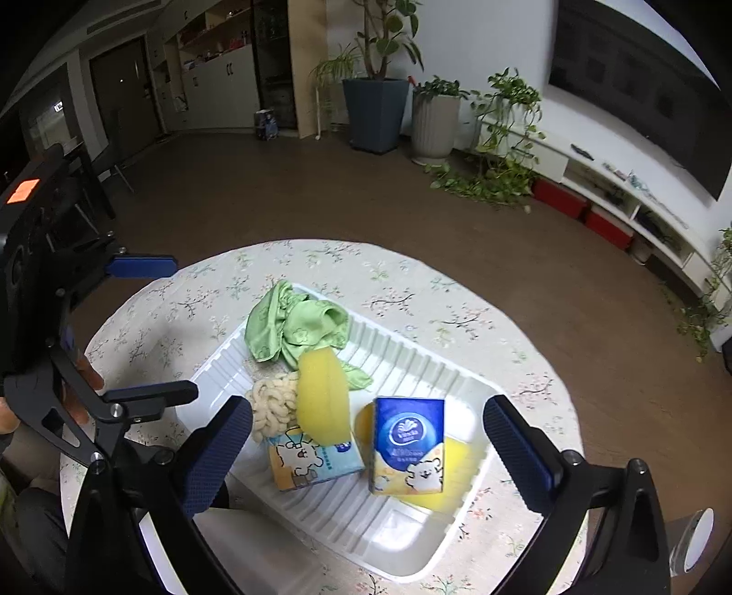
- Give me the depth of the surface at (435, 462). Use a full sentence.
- The distance from the camera to the surface at (435, 462) is 7.0 inches.
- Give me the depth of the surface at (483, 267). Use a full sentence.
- The distance from the camera to the surface at (483, 267) is 40.7 inches.
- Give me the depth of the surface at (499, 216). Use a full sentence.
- The distance from the camera to the surface at (499, 216) is 49.0 inches.
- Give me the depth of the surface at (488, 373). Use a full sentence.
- The distance from the camera to the surface at (488, 373) is 10.9 inches.
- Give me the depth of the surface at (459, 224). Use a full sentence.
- The distance from the camera to the surface at (459, 224) is 47.1 inches.
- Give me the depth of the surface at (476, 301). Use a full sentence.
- The distance from the camera to the surface at (476, 301) is 13.1 inches.
